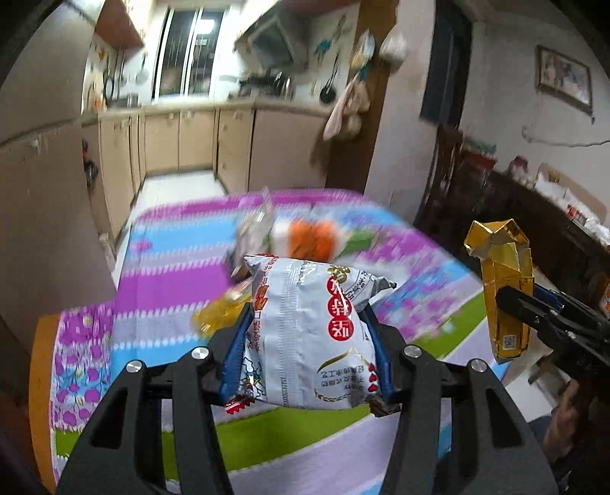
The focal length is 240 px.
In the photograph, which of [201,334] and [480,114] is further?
[480,114]

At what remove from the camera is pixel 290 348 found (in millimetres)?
79

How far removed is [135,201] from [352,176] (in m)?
1.75

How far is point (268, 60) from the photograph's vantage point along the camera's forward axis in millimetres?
1674

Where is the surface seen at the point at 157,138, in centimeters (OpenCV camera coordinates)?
(-162.3, -123.0, 192.8)

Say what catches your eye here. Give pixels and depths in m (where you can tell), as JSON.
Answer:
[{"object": "yellow wrapper", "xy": [221, 310]}, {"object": "dark sideboard", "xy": [534, 213]}, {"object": "white snack packet", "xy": [309, 335], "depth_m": 0.080}, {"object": "gold carton", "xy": [508, 274]}, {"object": "orange-and-white cup", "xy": [311, 237], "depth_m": 0.261}]

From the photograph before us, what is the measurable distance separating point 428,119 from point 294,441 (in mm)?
1708

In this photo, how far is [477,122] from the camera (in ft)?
4.66

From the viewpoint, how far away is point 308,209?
0.51m

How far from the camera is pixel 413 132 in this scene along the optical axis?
1.22 metres

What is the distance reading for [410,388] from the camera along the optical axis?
0.06 m

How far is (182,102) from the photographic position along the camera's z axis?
79.70 inches

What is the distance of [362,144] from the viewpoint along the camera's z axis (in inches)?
45.62

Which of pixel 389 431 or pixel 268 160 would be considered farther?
pixel 268 160

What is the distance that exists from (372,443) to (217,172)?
238.7 centimetres

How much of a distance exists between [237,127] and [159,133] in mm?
1384

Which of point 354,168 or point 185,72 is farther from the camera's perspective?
point 185,72

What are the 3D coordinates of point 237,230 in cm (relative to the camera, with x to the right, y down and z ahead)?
(-11.0, -3.4, 36.0)
